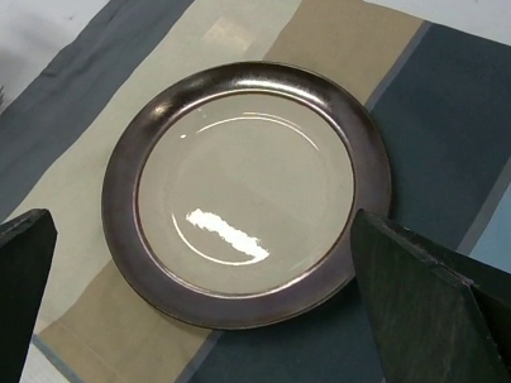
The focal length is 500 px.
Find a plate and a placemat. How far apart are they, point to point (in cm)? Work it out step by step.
Plate: pixel (242, 173), depth ≈ 40.2 cm
Placemat: pixel (491, 127), depth ≈ 37.6 cm
Difference across the image ≈ 19.1 cm
Depth difference = 40.2 - 37.6 = 2.6 cm
Total distance = sqrt(difference across the image^2 + depth difference^2) = sqrt(19.1^2 + 2.6^2) = 19.3 cm
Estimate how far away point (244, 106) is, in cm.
43.0
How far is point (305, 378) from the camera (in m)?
0.326
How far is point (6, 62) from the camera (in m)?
0.557
